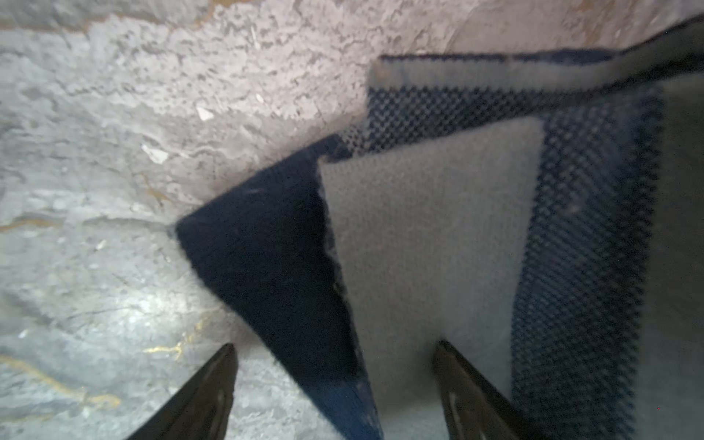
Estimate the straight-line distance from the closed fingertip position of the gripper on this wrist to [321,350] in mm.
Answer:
9

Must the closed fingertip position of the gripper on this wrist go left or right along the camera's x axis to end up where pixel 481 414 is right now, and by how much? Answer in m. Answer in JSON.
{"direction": "right", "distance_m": 0.035}

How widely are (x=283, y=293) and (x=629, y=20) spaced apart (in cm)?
17.8

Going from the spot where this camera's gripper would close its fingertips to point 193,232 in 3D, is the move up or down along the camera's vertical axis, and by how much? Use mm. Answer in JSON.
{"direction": "up", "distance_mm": 46}

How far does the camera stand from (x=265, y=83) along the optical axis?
8.0cm

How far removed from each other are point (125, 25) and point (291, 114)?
5.0cm

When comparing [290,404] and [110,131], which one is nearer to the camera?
[110,131]

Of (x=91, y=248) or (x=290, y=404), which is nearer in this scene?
(x=91, y=248)

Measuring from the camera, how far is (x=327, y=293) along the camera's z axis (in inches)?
3.77

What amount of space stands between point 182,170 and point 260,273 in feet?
0.133

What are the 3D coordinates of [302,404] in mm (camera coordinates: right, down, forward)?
(-16, 77, 108)

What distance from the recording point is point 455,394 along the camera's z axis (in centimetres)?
7.4

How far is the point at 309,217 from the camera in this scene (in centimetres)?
8.8

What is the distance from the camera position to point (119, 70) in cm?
7.1

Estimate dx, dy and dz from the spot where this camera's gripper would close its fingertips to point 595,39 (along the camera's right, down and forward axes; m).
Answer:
(0.106, -0.120, 0.007)

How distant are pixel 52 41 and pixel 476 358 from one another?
0.164 m

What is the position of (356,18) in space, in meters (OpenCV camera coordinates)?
(0.006, -0.061, 0.081)

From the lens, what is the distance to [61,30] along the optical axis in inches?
2.63

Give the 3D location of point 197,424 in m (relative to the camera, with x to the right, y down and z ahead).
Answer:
(-0.043, 0.059, 0.075)

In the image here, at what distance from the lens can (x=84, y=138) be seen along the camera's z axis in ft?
0.238

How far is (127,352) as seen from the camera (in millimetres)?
88

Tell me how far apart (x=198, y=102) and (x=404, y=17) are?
7.3 centimetres

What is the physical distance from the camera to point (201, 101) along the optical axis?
7.7 cm

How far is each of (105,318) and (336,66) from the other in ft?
0.369
